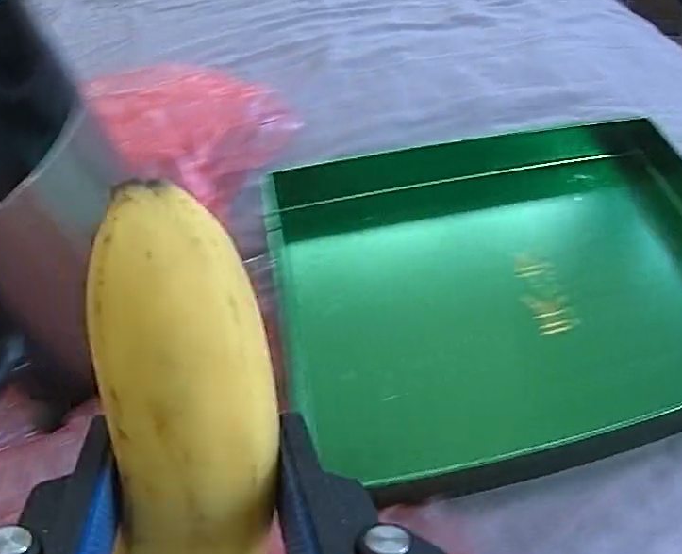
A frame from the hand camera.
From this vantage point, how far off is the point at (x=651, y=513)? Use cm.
23.4cm.
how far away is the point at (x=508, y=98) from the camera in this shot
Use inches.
18.0in.
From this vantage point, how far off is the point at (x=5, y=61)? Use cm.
18.4cm.
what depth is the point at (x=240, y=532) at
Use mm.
101mm.
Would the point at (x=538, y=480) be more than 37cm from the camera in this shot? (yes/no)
No.
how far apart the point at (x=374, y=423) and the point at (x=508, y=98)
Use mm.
305mm.
